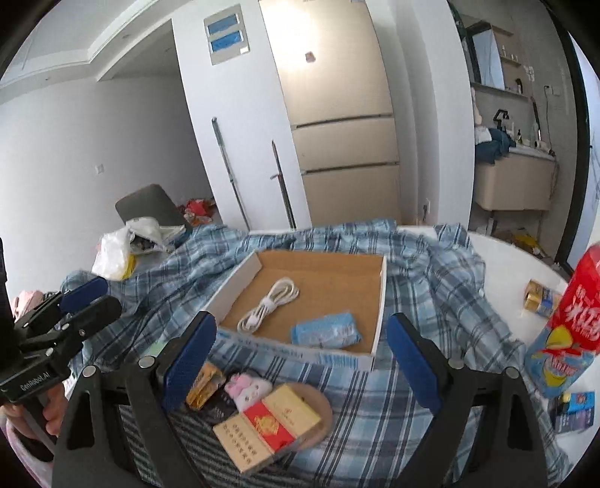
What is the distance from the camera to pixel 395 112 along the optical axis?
4.258 feet

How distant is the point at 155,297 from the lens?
0.397 metres

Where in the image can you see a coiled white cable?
(268,304)

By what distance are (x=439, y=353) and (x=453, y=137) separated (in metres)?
1.331

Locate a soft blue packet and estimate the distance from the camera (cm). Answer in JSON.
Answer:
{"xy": [326, 330], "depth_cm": 26.4}

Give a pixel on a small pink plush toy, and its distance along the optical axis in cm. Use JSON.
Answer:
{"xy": [248, 387], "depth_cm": 20.1}

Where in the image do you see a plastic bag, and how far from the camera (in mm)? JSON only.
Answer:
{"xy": [116, 252], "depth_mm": 425}

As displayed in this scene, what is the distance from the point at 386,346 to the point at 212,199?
358.6cm

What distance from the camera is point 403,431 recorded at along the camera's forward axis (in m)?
0.157

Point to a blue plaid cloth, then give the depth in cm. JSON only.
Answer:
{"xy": [431, 282], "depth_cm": 30.5}

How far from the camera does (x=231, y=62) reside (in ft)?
4.091

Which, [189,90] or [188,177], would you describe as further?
[188,177]

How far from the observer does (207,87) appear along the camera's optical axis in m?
1.384

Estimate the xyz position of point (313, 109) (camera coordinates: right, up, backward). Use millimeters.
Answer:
(69, 685, -973)

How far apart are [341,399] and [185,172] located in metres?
3.520

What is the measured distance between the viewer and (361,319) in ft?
0.985

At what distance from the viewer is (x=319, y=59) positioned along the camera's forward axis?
0.814 metres

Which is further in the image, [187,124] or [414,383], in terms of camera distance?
[187,124]

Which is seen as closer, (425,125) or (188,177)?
(425,125)

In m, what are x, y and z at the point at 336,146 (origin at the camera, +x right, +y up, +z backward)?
(0.184, 0.517, -1.057)

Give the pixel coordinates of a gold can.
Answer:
[542, 298]

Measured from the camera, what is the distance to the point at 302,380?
0.240 m

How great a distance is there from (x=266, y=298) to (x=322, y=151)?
3.131 ft
